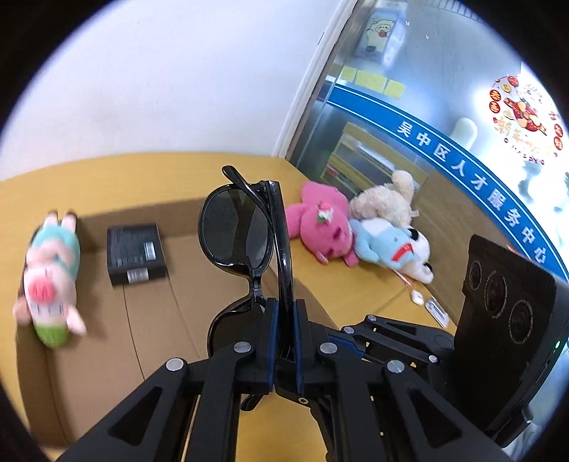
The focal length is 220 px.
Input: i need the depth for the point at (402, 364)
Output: around 0.06 meters
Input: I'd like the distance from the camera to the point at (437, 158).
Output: around 0.54 meters
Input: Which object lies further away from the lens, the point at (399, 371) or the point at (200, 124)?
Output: the point at (200, 124)
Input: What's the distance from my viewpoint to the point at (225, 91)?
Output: around 0.62 meters
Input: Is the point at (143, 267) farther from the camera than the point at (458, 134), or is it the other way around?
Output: the point at (458, 134)
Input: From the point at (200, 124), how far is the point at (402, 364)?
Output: around 0.86 meters
